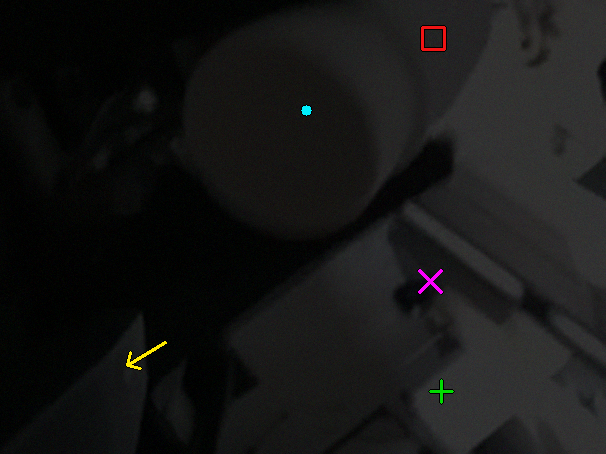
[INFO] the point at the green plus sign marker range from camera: 4506 mm.
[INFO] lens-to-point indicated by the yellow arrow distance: 100 mm.
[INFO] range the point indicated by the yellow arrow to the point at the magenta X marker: 4711 mm.
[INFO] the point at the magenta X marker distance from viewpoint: 4751 mm.
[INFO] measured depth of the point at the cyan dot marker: 145 mm.
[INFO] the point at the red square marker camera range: 164 mm.
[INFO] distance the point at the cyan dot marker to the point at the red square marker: 34 mm.
